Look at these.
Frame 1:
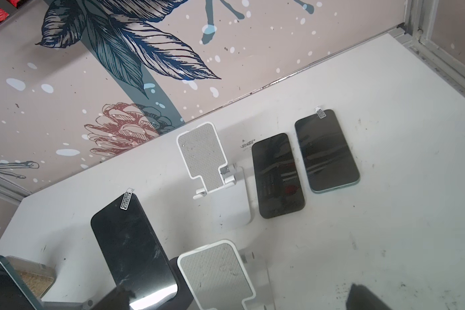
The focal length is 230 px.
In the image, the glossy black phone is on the right.
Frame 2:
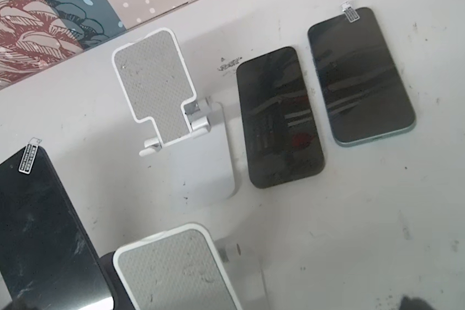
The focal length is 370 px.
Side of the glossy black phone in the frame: right.
